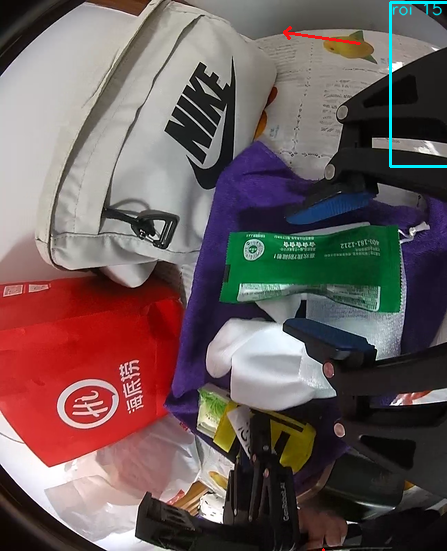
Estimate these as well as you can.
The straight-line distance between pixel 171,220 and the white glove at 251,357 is 4.9 inches.
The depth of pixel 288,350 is 5.0 inches.
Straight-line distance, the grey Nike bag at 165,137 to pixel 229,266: 4.5 inches.
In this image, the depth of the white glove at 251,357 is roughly 5.3 inches.
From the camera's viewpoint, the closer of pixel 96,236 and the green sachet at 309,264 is the green sachet at 309,264.
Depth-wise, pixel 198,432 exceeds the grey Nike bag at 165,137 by 4.1 inches.
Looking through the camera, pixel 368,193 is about 2.5 inches away.
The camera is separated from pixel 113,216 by 5.8 inches.
